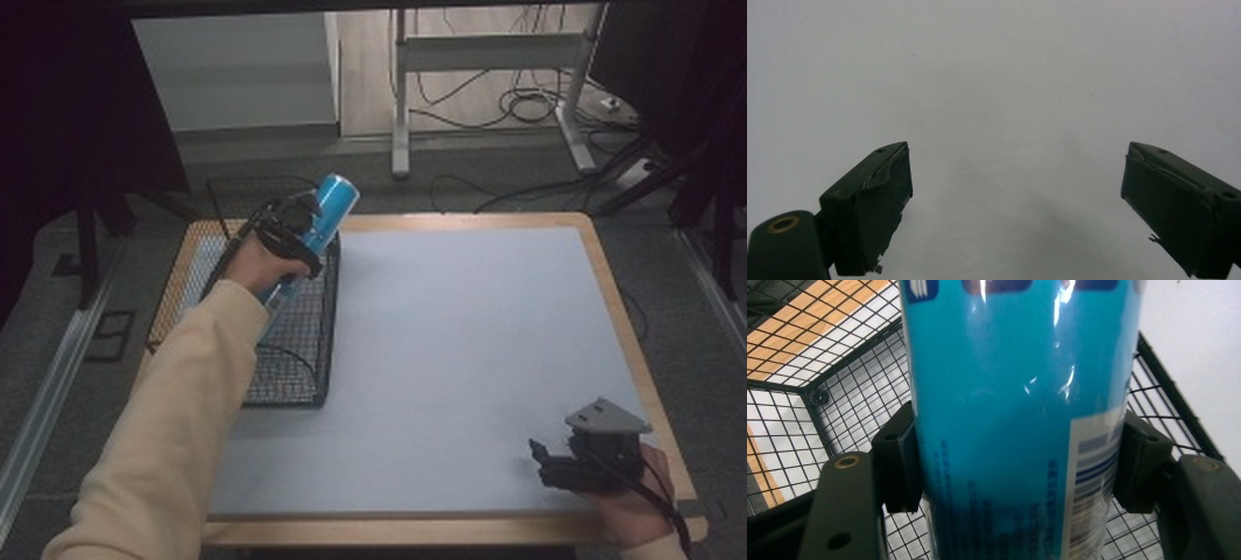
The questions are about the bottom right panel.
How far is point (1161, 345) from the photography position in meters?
0.169

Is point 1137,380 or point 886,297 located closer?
point 1137,380

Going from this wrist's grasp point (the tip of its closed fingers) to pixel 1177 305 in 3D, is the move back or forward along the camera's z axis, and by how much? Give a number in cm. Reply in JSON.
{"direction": "forward", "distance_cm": 5.9}

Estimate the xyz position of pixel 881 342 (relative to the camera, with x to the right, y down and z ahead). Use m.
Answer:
(-0.095, -0.065, 0.212)

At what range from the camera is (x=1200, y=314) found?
16.4 cm

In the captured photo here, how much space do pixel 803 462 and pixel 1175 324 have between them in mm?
314

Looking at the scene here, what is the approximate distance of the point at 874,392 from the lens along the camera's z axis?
215 mm

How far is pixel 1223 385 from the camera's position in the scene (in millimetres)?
163

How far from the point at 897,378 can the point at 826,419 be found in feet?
0.251

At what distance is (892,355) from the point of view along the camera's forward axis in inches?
8.23

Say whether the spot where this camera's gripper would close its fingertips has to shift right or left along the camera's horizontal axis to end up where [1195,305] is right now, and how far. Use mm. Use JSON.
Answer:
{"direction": "right", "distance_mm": 127}

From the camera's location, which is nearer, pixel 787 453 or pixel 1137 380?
pixel 1137 380

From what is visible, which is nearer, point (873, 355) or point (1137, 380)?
point (1137, 380)

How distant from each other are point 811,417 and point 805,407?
0.034 ft

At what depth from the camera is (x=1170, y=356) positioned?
0.168 m

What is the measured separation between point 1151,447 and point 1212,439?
5.25 inches

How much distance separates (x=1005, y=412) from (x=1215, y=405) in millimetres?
183

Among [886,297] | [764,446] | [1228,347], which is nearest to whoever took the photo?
[1228,347]

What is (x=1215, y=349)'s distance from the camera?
0.163 m

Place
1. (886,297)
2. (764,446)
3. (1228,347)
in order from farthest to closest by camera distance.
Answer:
(764,446)
(886,297)
(1228,347)

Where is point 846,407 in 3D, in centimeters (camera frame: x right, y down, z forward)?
(-12.9, -1.1, 21.9)

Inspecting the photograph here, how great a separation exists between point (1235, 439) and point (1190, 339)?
0.235 ft

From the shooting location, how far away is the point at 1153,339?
16.9 cm

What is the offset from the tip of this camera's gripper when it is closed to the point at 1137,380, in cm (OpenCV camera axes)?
(9.4, -2.2, 6.5)

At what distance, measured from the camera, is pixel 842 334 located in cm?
21.3

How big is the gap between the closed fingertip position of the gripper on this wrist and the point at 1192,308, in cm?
15.4

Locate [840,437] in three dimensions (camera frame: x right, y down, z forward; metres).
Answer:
(-0.135, 0.016, 0.221)
